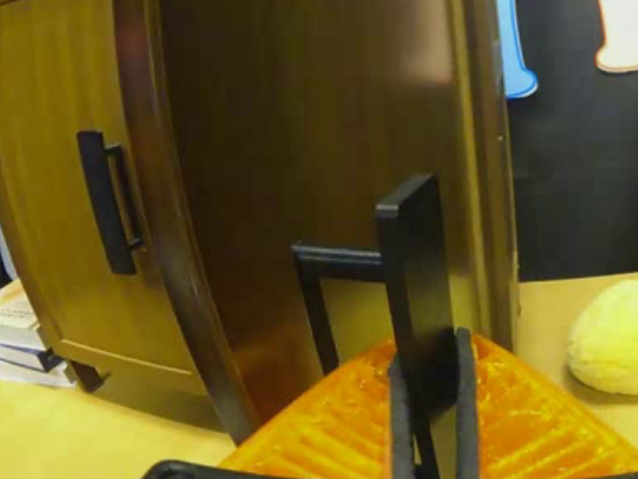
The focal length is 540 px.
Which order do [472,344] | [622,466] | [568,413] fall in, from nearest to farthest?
[622,466], [568,413], [472,344]

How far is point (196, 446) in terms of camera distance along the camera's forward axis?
0.580 metres

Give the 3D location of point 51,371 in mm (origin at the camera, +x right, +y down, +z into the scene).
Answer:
(-396, 239, 690)

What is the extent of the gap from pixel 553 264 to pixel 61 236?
3.448 ft

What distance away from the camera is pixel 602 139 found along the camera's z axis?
101.6 centimetres

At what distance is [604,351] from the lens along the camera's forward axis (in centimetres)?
54.1

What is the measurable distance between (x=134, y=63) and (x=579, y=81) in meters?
1.106

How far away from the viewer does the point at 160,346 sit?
52.8 centimetres

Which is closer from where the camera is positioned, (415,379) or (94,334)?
(415,379)

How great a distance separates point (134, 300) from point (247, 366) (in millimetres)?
394

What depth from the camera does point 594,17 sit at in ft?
3.015

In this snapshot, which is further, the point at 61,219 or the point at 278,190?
the point at 61,219

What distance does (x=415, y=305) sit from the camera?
0.119 metres

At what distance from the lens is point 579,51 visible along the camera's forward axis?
959mm

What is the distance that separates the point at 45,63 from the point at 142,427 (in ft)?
1.595

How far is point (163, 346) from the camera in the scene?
52.5cm

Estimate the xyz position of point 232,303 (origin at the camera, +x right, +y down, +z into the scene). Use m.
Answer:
(-0.025, 0.021, 0.150)

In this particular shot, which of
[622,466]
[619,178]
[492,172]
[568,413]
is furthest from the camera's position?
[619,178]

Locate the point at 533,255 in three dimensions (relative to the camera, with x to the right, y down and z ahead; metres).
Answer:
(0.500, 0.060, 1.181)

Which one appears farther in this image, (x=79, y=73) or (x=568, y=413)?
(x=79, y=73)

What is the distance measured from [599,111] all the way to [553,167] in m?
0.178

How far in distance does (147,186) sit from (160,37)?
0.044 m

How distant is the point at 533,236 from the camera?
116.0 cm
